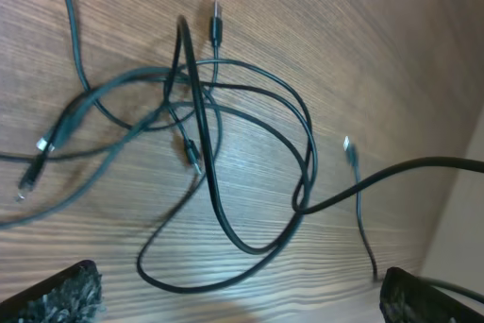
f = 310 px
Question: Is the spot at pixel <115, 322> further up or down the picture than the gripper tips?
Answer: Down

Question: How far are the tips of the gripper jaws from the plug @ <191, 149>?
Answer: Approx. 191 millimetres

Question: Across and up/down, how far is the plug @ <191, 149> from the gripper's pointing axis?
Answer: Left: 48 millimetres, down: 31 millimetres

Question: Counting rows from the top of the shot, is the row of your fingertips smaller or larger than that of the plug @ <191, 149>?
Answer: Larger

